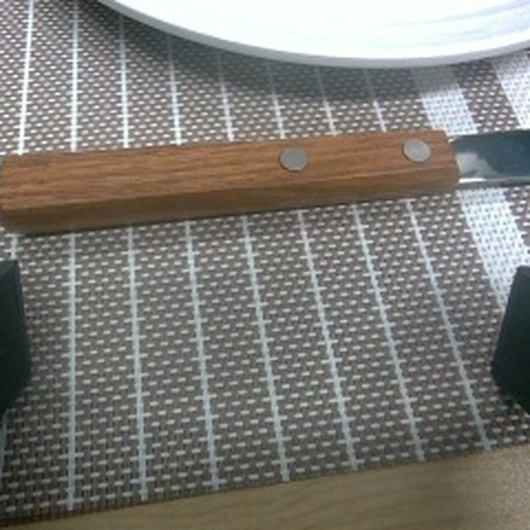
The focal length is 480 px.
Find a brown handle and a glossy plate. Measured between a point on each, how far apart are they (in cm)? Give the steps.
Brown handle: pixel (153, 184), depth ≈ 10.0 cm
Glossy plate: pixel (380, 34), depth ≈ 12.0 cm
Gap in the image plane ≈ 6.8 cm
Depth gap = 12.0 - 10.0 = 2.0 cm
Straight-line distance = √(gap in the image plane² + depth gap²) = √(6.8² + 2.0²) = 7.1 cm
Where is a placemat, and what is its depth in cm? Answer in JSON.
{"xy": [263, 345], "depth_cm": 9.8}
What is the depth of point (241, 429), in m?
0.091
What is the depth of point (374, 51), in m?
0.106
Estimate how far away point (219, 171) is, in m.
0.101
